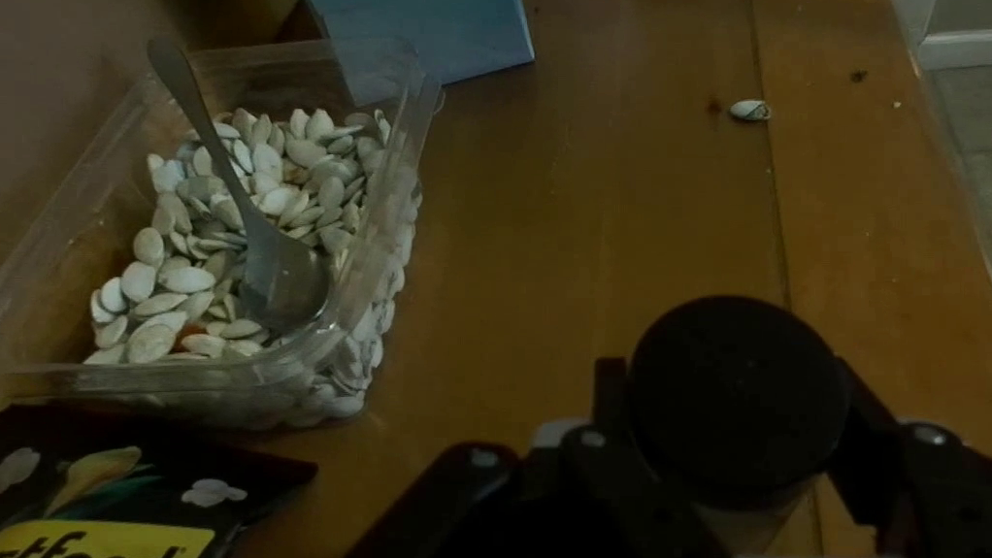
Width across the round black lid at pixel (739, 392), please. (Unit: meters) Approximately 0.043 meters.
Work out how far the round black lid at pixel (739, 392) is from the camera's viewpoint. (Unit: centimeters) Approximately 13.5 centimeters.
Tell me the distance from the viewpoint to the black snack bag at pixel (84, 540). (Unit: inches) Approximately 8.5 inches.
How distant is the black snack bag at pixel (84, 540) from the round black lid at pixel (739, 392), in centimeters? Approximately 20.5 centimeters.
